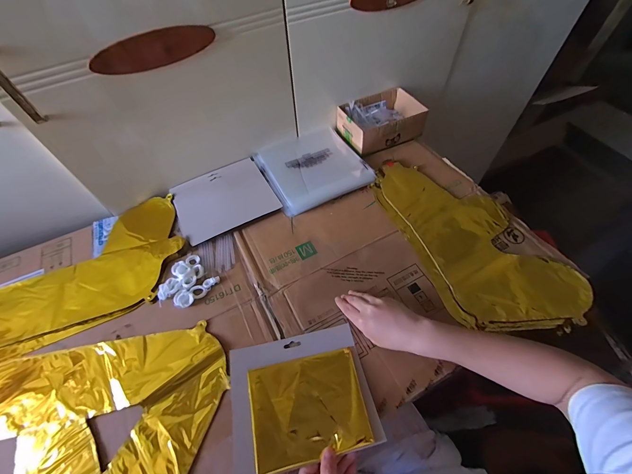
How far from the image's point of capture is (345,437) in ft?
1.244

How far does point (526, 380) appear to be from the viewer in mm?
366

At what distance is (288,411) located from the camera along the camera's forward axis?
38.8 cm

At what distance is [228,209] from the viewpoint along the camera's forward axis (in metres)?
0.617

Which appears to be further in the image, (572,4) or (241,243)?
(572,4)

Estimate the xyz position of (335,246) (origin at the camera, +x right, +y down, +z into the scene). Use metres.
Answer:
(0.037, 0.019, 0.559)

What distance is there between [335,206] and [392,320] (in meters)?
0.295

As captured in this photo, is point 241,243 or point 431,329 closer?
point 431,329

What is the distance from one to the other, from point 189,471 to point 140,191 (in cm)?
52.0

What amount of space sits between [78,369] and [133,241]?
24.0 cm

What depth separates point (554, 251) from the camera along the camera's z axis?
551mm

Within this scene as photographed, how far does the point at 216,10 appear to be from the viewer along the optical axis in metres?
0.626

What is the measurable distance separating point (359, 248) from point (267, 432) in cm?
33.1

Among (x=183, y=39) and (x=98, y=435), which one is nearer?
(x=98, y=435)

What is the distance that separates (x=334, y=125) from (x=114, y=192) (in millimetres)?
536

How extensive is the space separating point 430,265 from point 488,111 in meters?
1.002

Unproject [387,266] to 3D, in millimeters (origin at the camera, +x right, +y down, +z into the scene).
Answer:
(133, 55, 536)

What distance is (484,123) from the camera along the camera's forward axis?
4.000 feet

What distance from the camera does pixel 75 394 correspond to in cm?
42.2

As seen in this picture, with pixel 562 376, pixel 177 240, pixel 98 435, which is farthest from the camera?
pixel 177 240

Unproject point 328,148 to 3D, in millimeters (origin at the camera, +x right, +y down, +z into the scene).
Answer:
(30, -218, 710)

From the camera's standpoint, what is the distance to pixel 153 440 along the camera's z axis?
390 millimetres

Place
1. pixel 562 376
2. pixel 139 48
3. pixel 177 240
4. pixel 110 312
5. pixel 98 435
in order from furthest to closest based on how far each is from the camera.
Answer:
pixel 177 240
pixel 110 312
pixel 139 48
pixel 98 435
pixel 562 376
